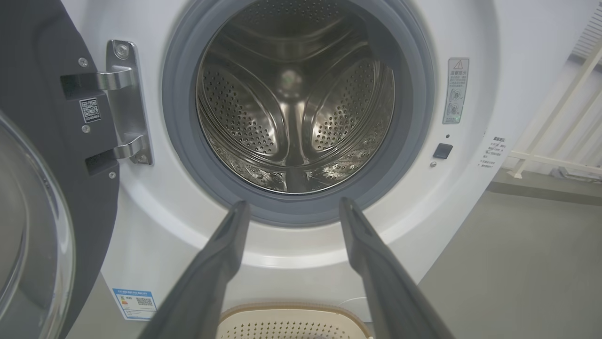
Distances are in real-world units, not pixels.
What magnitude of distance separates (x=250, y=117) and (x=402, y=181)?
1.463ft

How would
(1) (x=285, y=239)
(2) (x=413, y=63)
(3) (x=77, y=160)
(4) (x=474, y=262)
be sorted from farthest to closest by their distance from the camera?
1. (4) (x=474, y=262)
2. (1) (x=285, y=239)
3. (2) (x=413, y=63)
4. (3) (x=77, y=160)

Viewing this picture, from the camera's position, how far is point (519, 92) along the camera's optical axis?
10.01 inches

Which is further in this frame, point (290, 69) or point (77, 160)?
point (290, 69)

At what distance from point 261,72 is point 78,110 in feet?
1.480

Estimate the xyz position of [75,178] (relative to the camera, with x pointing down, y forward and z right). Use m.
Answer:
(-0.001, 0.184, -0.187)

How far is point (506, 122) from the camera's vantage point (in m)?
0.277

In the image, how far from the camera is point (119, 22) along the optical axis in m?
0.211

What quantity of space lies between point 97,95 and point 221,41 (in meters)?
0.420

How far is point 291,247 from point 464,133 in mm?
305

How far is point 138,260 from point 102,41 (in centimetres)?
30.0

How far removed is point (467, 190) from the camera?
327 millimetres

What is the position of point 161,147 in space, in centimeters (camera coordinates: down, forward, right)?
(-4.0, 28.4, -17.4)

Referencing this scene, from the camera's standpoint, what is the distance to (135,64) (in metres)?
0.229

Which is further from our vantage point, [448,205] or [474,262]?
[474,262]

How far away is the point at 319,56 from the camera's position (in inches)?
21.64

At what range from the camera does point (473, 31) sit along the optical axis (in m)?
0.237

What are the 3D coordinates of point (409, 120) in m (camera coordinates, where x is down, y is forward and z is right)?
(-0.078, 0.305, 0.145)

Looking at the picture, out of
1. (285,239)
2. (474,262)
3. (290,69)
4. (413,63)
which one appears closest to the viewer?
(413,63)

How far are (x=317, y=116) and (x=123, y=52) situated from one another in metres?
0.475

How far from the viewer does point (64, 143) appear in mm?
170

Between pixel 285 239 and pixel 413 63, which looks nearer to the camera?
pixel 413 63

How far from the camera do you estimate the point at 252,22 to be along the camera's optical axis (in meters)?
0.510
